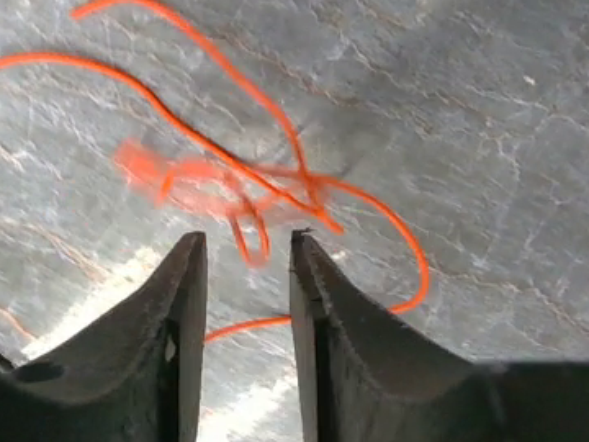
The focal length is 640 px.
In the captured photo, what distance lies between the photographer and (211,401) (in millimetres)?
237

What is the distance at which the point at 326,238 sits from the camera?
7.65 inches

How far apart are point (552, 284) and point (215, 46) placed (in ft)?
0.40

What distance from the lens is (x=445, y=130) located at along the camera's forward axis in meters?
0.17

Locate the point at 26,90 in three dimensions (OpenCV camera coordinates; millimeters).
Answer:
(-77, -37, 176)

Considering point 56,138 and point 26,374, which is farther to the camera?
point 56,138

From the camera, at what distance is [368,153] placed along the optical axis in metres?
0.18

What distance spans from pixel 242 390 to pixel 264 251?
61mm

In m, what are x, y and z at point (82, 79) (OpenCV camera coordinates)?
(-0.059, -0.039, 0.173)

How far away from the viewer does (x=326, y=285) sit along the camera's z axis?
0.11m

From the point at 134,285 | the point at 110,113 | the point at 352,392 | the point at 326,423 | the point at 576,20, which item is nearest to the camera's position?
the point at 352,392

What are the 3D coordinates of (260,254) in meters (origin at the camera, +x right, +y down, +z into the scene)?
(-0.011, 0.010, 0.200)

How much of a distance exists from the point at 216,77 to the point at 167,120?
0.02 m

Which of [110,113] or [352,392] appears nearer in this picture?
[352,392]

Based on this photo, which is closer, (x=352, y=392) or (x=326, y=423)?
(x=352, y=392)

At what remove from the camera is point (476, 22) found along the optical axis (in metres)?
0.16

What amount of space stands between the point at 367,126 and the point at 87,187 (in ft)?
0.28

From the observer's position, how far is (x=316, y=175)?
183 mm

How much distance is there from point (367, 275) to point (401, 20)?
0.08m

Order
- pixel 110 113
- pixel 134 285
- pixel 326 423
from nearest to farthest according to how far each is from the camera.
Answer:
pixel 326 423 < pixel 110 113 < pixel 134 285

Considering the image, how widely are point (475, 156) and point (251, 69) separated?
65mm

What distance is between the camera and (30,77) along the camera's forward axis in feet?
0.57

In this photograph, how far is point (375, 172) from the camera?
18.1 cm
